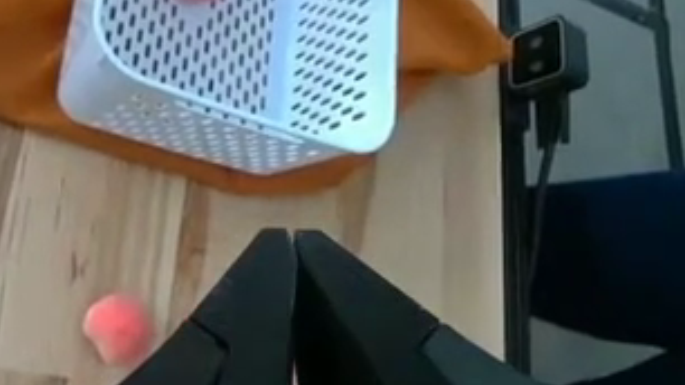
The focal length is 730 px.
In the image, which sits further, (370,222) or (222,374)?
(370,222)

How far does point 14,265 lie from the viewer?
1.058ft

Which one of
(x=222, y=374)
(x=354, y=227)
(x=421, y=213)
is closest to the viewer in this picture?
(x=222, y=374)

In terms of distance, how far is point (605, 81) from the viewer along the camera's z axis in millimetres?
2174

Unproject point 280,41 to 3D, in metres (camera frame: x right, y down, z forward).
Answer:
(-0.037, -0.090, 0.427)

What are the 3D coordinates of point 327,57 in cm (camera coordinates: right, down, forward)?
(-0.9, -7.4, 39.7)

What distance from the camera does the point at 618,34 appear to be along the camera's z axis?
7.440ft

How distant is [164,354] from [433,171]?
42.7cm

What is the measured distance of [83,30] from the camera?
0.926 feet

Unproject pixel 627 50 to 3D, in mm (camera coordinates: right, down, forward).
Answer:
(837, -427, 2269)

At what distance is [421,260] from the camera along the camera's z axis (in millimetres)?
465

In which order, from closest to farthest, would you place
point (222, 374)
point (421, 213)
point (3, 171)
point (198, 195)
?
point (222, 374)
point (3, 171)
point (198, 195)
point (421, 213)

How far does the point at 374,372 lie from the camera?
0.068 m

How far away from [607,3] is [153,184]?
2.176 m

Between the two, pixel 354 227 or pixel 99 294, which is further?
pixel 354 227

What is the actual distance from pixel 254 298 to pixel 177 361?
16 millimetres

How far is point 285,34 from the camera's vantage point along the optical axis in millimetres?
429

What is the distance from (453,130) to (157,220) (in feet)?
0.732

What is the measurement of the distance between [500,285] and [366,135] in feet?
0.656

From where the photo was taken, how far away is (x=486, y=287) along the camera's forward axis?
493mm

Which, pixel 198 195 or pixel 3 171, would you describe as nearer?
pixel 3 171

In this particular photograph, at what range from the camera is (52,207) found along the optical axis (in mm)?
338

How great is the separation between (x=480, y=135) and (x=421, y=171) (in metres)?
0.064
